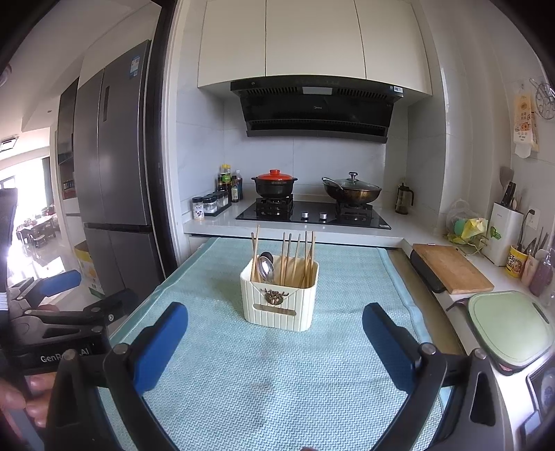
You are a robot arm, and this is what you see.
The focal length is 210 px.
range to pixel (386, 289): 578mm
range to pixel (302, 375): 340mm
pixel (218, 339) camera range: 424mm
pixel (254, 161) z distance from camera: 1360mm
